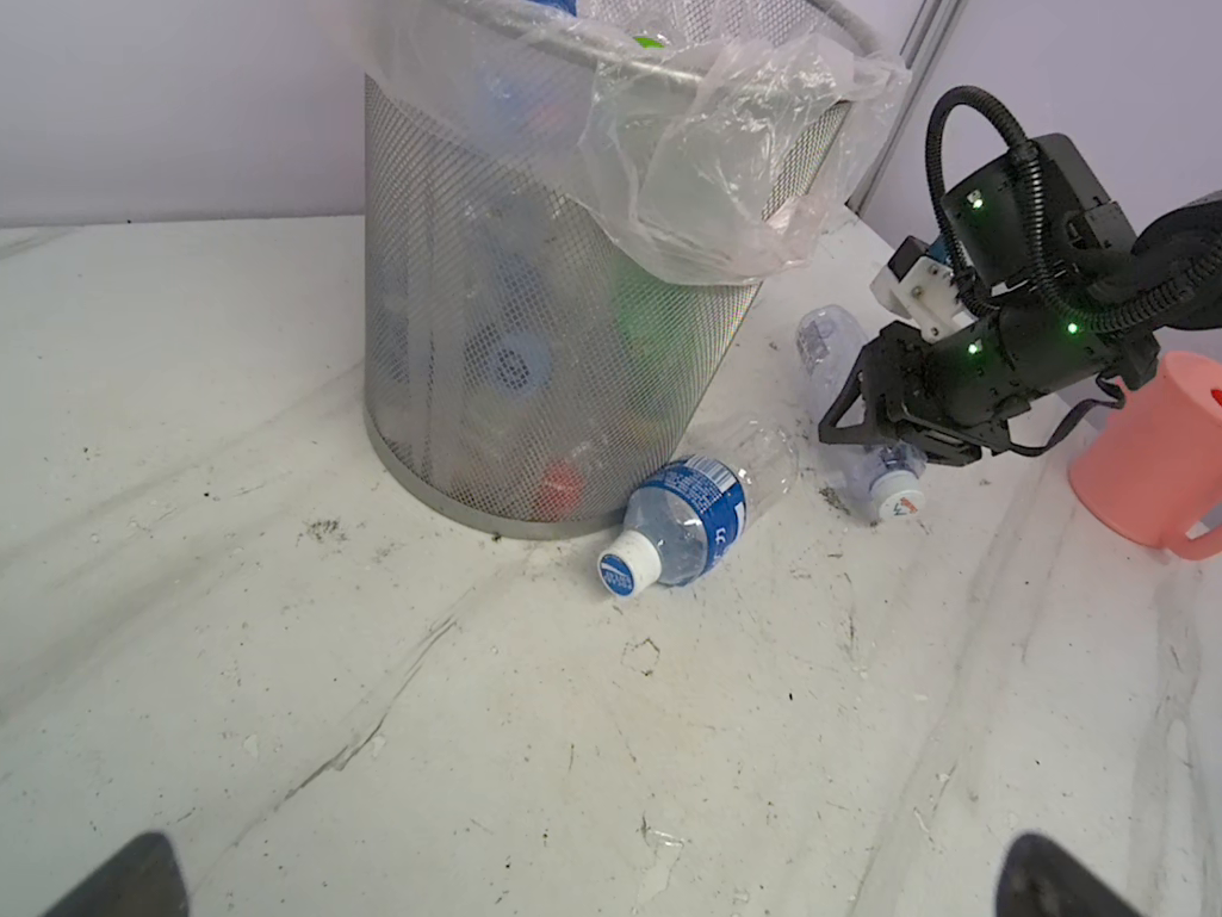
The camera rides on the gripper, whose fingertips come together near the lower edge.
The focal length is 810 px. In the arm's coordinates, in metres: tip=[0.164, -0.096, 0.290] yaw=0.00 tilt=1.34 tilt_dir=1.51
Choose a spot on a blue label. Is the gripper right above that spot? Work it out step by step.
Blue label: at (709, 488)
Going straight down, the gripper lands: below the image
Error right in the image ≈ 0.128 m
Error up in the image ≈ 0.299 m
Image right, in the arm's axes = (cos(yaw), sin(yaw)) = (cos(0.00), sin(0.00)) = (1.000, 0.000)
Image up, in the arm's axes = (-sin(yaw), cos(yaw)) = (0.000, 1.000)
Move = error right * image right + error up * image up = 0.128 * (1.000, 0.000) + 0.299 * (0.000, 1.000) = (0.128, 0.299) m
New position = tip + move = (0.164, -0.096) + (0.128, 0.299) = (0.292, 0.203) m
Distance to move = sqrt(0.128^2 + 0.299^2) = 0.325 m
Lined up (within 0.02 m)? 0.325 >= 0.02, so no
